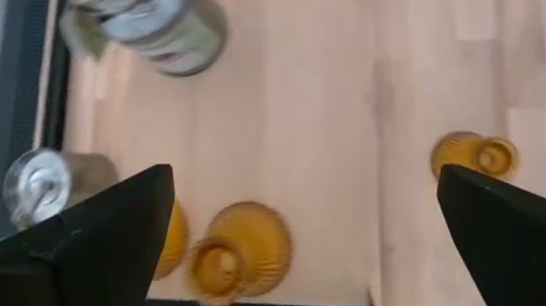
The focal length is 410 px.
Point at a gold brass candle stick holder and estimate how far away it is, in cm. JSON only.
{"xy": [240, 260], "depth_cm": 25.5}
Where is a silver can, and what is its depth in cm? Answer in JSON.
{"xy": [139, 5], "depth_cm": 26.4}
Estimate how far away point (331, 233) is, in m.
0.305
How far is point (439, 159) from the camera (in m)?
0.432
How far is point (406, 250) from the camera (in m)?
0.432
